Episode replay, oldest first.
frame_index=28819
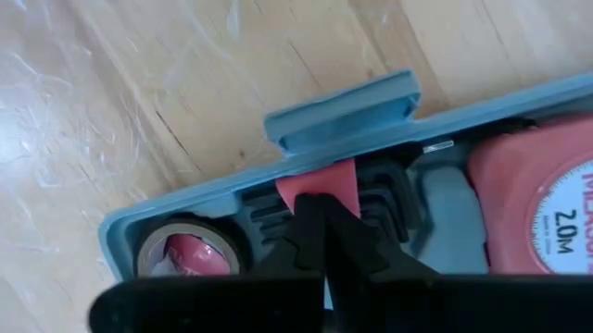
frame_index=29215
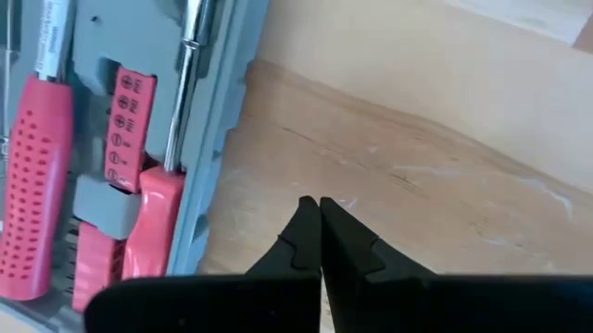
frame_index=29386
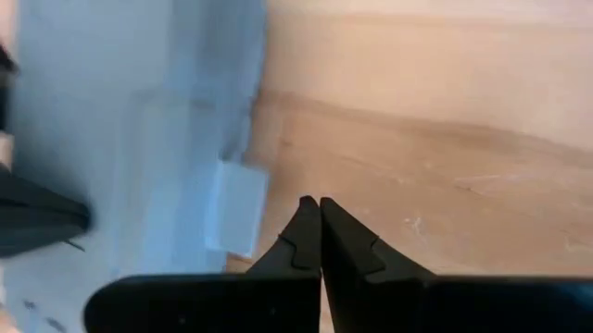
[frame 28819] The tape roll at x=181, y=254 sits 12.2 centimeters from the camera.
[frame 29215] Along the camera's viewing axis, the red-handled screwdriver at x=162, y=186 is 11.0 centimeters out.
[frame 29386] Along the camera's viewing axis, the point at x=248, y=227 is 15.3 centimeters out.
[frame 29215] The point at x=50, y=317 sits 14.3 centimeters from the camera.
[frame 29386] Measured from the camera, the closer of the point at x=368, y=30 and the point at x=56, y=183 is the point at x=368, y=30.
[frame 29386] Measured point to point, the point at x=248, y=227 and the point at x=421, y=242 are 8.1 centimeters apart.
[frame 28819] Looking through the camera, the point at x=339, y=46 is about 9.5 centimeters away.
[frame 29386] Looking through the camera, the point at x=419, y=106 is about 11.8 centimeters away.
